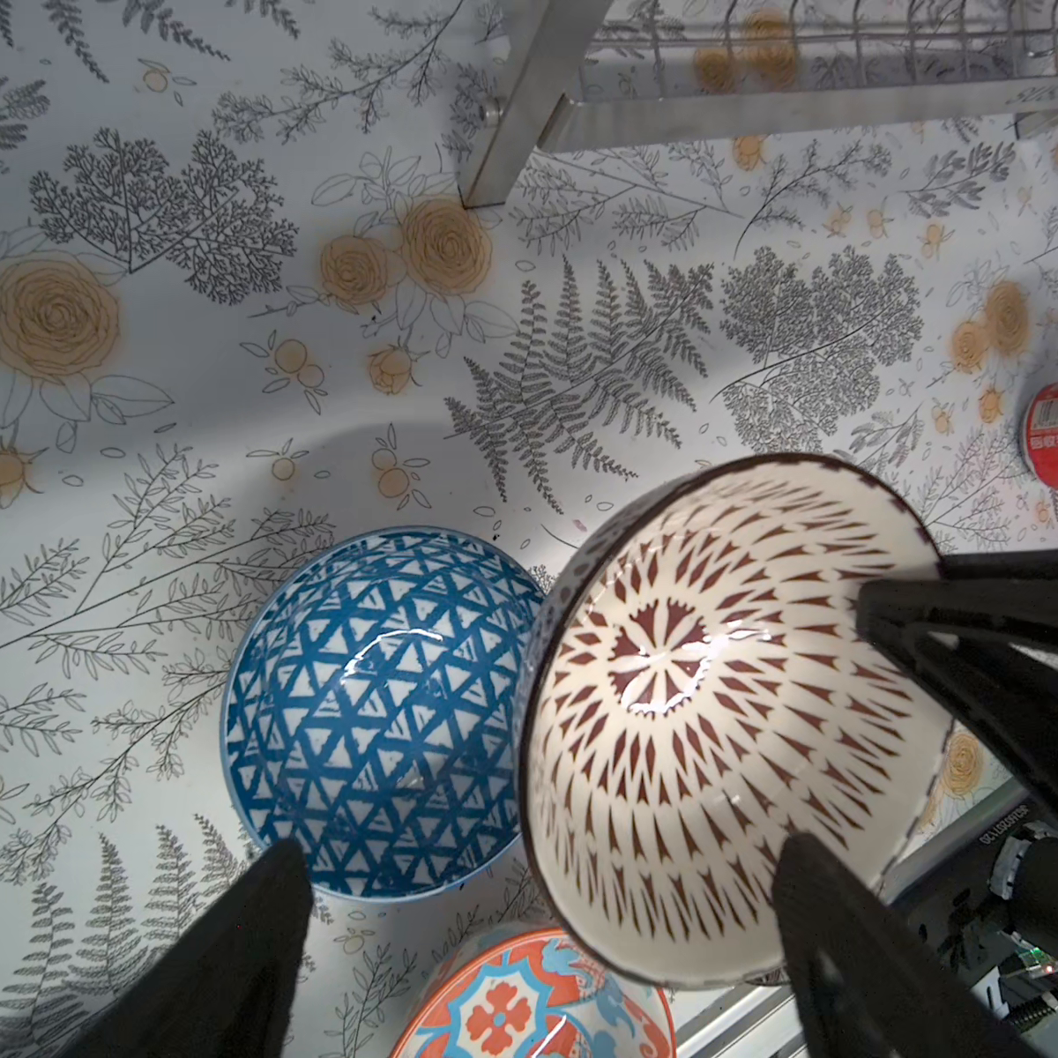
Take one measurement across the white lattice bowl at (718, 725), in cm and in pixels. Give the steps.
Real size ≈ 11.3 cm
Edge pixels: (712, 469), (752, 977)
Apparent size = √((752 − 712)² + (977 − 469)²) = 510 px
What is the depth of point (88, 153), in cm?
21.4
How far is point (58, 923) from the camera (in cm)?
21.2
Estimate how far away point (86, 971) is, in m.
0.215
